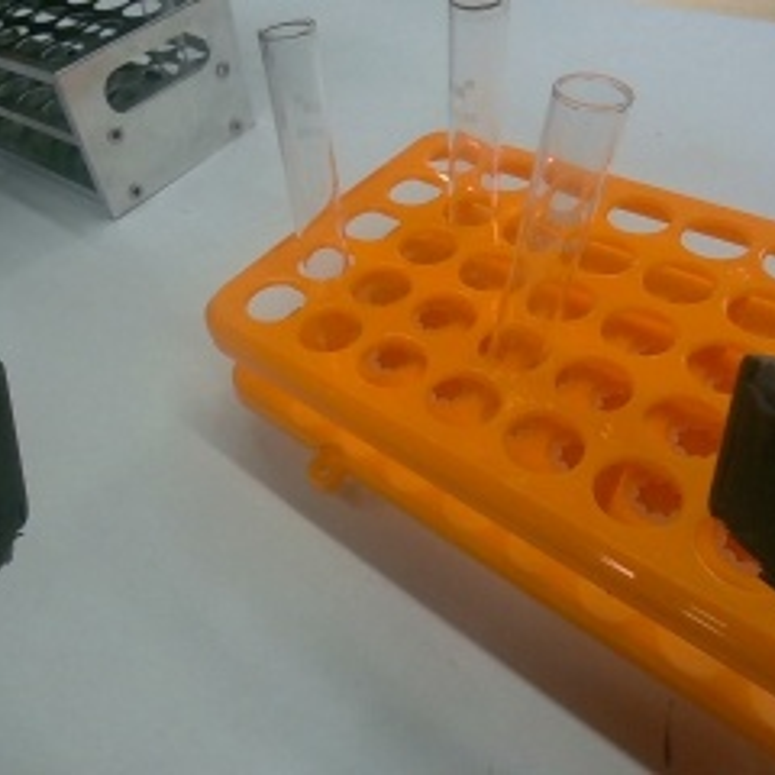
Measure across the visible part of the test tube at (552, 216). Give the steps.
Real size ≈ 1.3 cm
Edges: (525, 210), (585, 225)
Apparent size = √((585 - 525)² + (225 - 210)²) = 62 px
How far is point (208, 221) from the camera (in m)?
0.33
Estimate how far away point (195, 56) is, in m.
0.34
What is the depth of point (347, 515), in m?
0.21
